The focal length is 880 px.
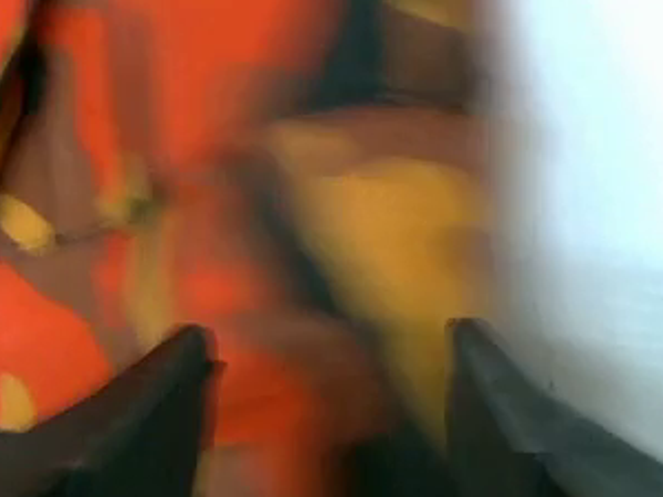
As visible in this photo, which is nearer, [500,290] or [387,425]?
[387,425]

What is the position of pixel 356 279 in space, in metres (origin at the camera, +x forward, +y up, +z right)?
(0.160, -0.006, 0.005)

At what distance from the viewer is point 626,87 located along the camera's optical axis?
0.204 metres

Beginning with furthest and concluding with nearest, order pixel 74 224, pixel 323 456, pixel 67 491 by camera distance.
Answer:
pixel 74 224, pixel 323 456, pixel 67 491

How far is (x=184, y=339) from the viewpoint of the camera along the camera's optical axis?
13.5 cm

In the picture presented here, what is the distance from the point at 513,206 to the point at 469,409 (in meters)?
0.106

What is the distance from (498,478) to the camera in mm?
98

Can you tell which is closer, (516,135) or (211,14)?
(211,14)

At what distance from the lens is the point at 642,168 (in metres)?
0.204

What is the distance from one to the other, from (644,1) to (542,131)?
38 millimetres

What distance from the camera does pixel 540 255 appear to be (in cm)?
21.8

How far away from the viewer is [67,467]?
8.7 cm

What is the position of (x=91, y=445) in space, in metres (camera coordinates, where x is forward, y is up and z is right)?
(0.093, -0.021, -0.025)

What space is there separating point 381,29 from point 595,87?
64mm

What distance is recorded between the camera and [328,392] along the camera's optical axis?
15.5 centimetres

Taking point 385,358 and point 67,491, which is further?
point 385,358

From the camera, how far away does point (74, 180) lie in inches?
9.81

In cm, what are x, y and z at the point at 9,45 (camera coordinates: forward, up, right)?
(25.2, 5.8, -9.2)

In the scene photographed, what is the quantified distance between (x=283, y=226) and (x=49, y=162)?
0.119 metres

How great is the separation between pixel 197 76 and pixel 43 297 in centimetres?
10.9

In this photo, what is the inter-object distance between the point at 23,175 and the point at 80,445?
0.622 ft

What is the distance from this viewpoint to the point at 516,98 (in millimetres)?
217

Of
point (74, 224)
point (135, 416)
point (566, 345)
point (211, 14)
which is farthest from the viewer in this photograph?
point (74, 224)
